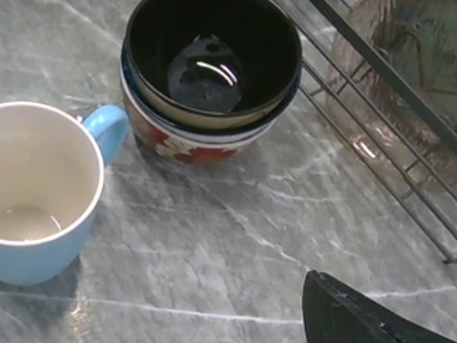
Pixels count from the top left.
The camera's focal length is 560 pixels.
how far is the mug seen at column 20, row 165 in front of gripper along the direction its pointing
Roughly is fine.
153 millimeters
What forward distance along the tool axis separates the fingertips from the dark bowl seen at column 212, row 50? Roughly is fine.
263 millimeters
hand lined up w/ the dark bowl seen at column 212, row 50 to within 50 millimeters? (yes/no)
no
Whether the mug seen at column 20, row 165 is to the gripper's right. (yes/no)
no
